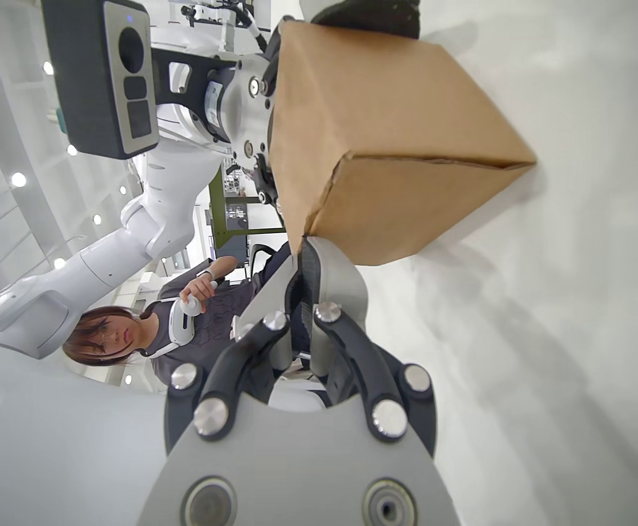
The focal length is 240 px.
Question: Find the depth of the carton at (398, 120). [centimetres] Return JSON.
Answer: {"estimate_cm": 7.2}

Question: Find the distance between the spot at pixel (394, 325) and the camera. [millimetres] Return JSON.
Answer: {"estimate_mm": 184}

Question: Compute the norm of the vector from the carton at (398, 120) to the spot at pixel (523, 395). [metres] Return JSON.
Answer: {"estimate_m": 0.123}

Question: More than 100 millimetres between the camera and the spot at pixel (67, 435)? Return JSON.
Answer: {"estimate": true}

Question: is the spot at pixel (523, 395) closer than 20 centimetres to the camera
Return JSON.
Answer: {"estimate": true}

